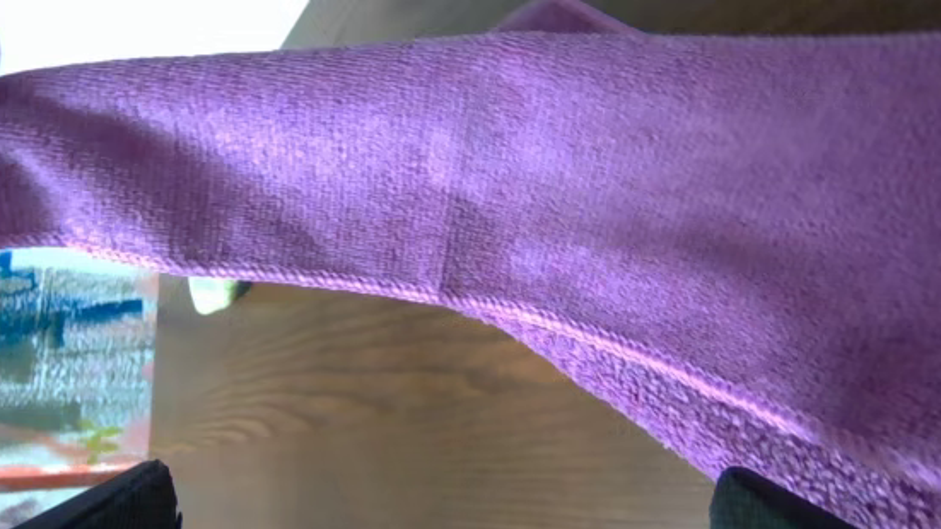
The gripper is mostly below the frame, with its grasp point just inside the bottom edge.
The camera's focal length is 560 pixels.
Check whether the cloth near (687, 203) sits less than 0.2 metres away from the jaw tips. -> Yes
